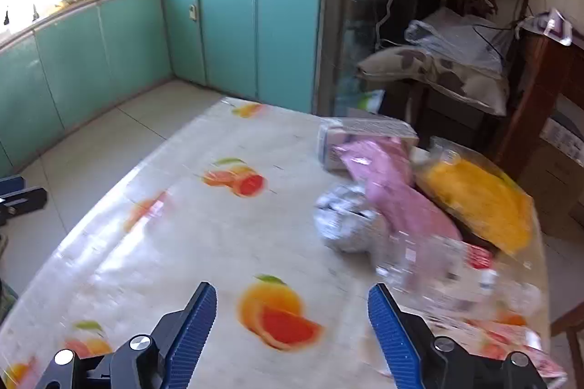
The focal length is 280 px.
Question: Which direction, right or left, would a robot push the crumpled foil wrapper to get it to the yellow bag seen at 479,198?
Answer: right

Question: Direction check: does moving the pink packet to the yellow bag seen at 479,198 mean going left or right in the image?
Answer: right

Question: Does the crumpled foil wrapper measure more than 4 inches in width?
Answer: No

